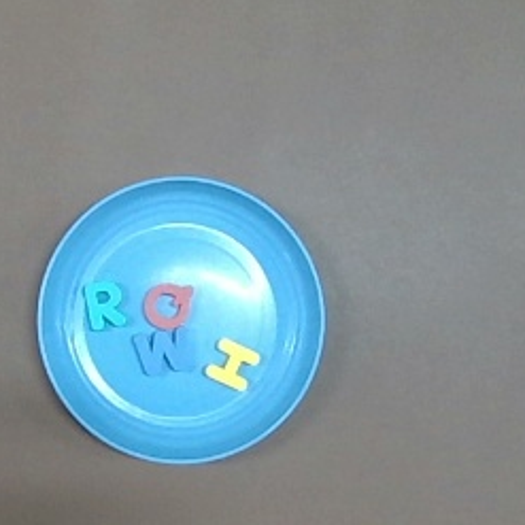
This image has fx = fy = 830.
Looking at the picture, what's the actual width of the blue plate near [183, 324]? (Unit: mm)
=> 196 mm
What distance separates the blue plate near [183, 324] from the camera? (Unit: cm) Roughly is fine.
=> 58 cm
